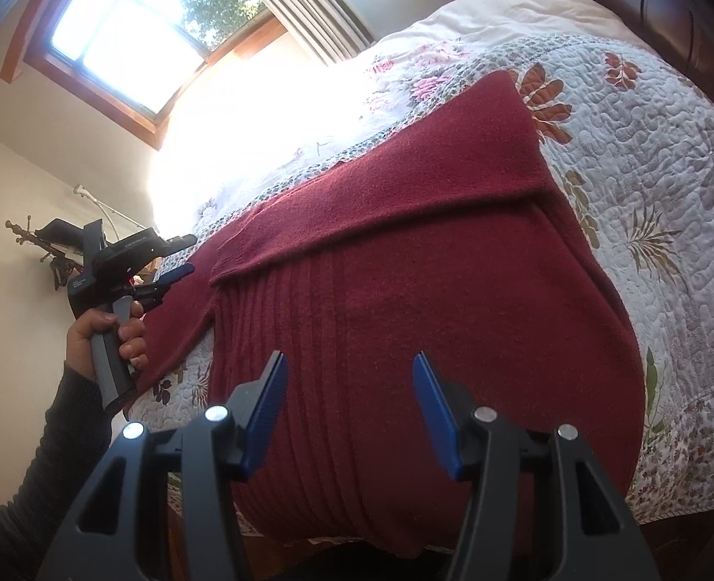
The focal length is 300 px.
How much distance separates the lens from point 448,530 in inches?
6.69

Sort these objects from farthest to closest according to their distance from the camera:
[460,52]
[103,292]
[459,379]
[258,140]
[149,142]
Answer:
[149,142], [258,140], [460,52], [103,292], [459,379]

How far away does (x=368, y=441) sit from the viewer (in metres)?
0.201

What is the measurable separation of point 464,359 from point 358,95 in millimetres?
918

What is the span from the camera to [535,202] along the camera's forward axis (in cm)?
20.2

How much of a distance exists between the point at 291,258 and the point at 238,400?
225 millimetres

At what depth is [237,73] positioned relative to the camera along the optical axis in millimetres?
1367

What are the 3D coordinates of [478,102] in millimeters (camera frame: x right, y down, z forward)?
(127, -193, 241)

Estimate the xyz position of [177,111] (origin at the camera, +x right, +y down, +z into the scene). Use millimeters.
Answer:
(-1241, -1244, 1484)

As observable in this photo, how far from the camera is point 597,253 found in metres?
0.208

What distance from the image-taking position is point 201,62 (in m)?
1.334

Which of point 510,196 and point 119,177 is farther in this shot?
point 119,177

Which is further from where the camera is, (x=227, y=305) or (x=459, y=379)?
(x=227, y=305)

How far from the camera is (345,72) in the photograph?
90.0 cm

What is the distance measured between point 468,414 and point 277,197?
1.408 feet

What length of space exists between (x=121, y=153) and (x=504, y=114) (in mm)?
2633

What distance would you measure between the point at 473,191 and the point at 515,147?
68mm

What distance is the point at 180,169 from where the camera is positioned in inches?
75.22

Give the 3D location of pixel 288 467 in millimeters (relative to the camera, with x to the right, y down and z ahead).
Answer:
(-63, 164, 231)

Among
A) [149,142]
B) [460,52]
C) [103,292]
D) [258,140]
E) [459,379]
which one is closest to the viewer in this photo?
[459,379]

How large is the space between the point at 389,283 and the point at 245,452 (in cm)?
18.0

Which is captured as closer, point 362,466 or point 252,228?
point 362,466

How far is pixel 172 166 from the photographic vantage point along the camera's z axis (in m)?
1.862
